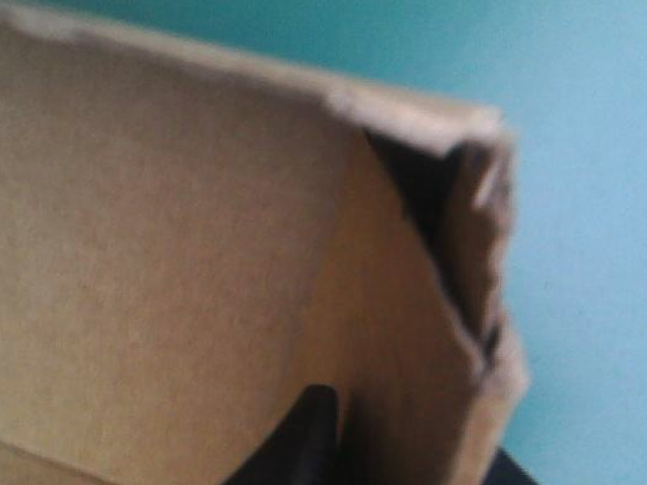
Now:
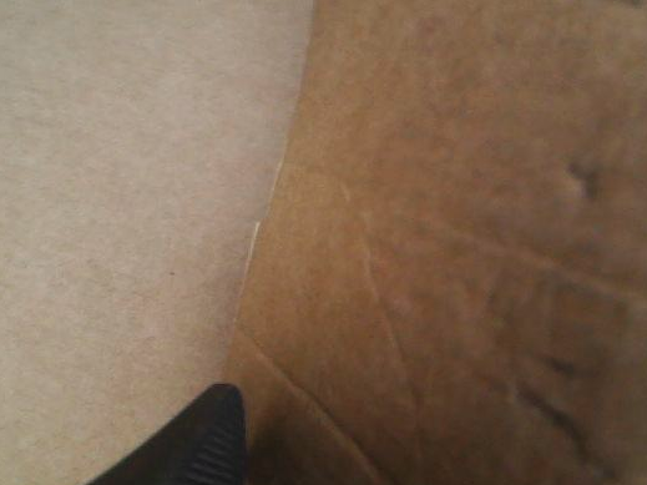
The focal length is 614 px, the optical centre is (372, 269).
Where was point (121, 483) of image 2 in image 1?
on the gripper
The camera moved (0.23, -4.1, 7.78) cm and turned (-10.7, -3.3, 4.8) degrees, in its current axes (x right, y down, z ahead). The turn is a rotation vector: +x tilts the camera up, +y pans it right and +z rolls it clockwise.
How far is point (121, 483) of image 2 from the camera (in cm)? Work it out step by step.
In image 1: it moves with the camera, so can't triangulate
Depth: about 8.2 cm
